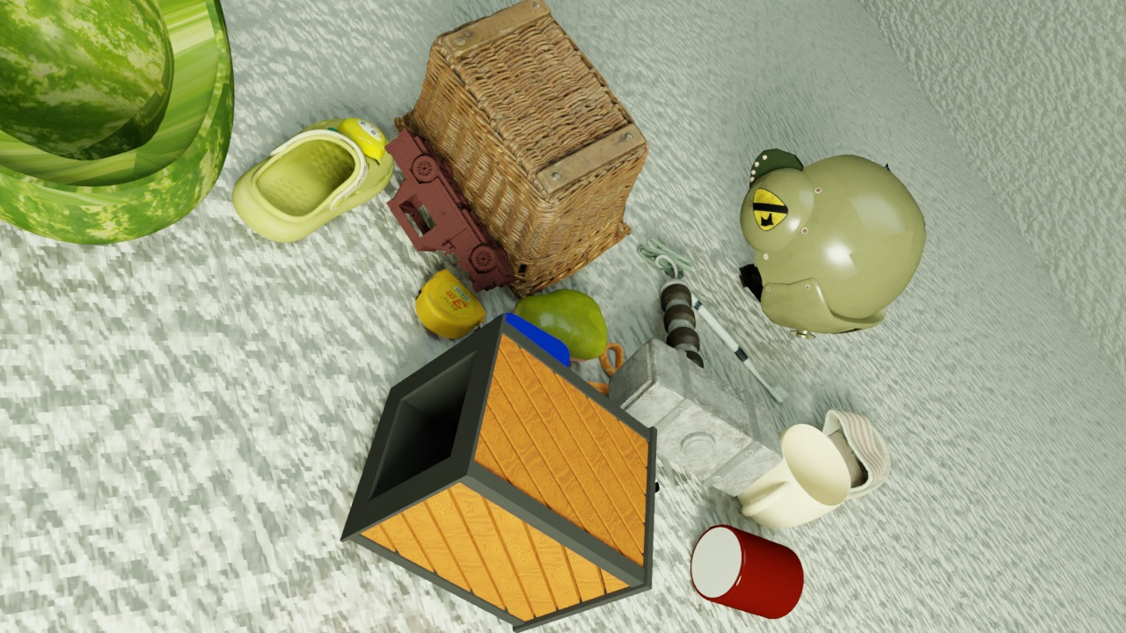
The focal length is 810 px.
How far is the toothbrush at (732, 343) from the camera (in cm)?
105.8
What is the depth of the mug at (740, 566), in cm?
80.2
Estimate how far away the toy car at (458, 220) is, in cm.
77.9
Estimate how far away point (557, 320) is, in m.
0.814
